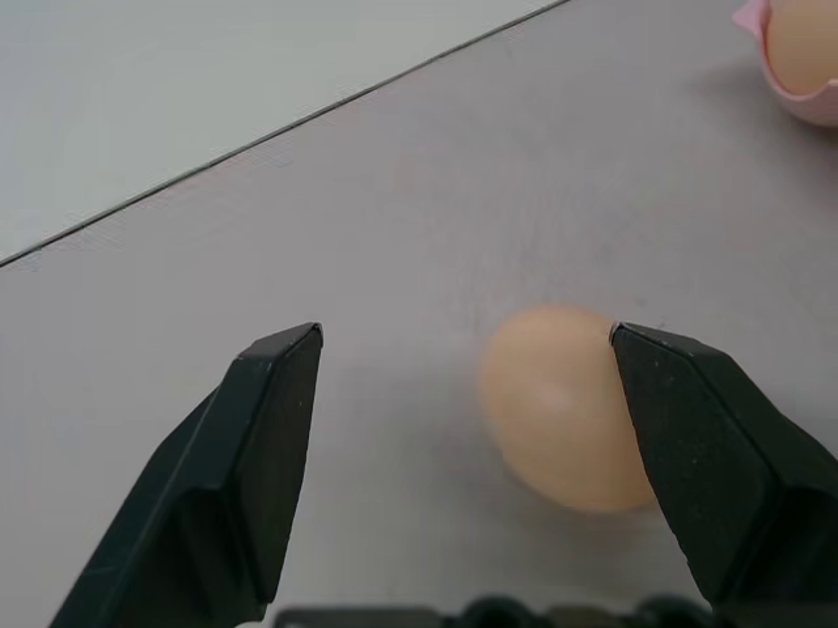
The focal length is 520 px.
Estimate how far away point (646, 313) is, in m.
0.137
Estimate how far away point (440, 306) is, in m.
0.154
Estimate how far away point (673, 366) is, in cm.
8.0
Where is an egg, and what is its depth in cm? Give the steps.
Pixel: (547, 378)
Edge pixels: (535, 309), (581, 509)
Apparent span = √((581 - 535)² + (509 - 309)²) = 205 px
True span ≈ 4.4 cm
Distance from the camera = focal length · true span / apparent span = 520 · 4.4 / 205 = 11.2 cm
